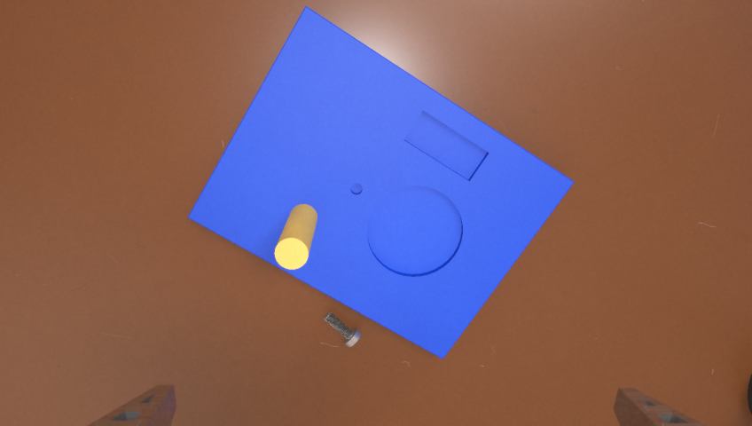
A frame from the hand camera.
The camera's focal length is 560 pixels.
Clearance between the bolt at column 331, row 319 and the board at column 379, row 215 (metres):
0.011 metres
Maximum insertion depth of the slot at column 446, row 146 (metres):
0.003 metres
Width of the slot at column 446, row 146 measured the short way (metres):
0.018 metres
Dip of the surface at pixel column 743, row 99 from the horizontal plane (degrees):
0 deg
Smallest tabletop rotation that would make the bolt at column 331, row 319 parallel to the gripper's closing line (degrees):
43 deg
